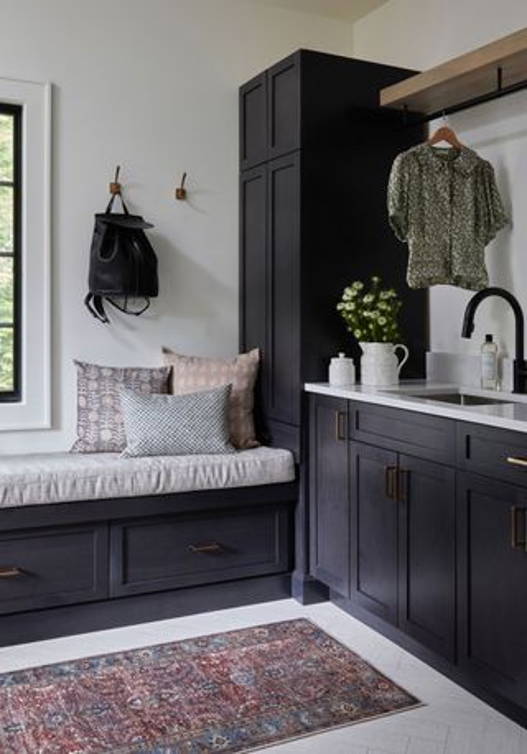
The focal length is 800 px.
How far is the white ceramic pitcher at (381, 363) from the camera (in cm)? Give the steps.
Edge pixels: (360, 357), (408, 357)
Actual span ~ 19.8 cm
Span in pixels = 408 - 360 = 48 px
Distance from the camera = focal length * actual span / span in pixels = 800 * 19.8 / 48 = 330.0 cm
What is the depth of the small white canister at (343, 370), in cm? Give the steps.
Edge pixels: (342, 352), (342, 387)
Actual span ~ 14.5 cm
Span in pixels = 387 - 352 = 35 px
Distance from the camera = focal length * actual span / span in pixels = 800 * 14.5 / 35 = 331.4 cm
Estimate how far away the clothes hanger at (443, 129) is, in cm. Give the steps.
Edge pixels: (428, 142), (462, 142)
Actual span ~ 13.9 cm
Span in pixels = 462 - 428 = 34 px
Distance from the camera = focal length * actual span / span in pixels = 800 * 13.9 / 34 = 327.1 cm
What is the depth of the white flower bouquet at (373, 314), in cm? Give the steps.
Edge pixels: (374, 276), (374, 343)
Actual span ~ 27.7 cm
Span in pixels = 343 - 276 = 67 px
Distance from the camera = focal length * actual span / span in pixels = 800 * 27.7 / 67 = 330.7 cm
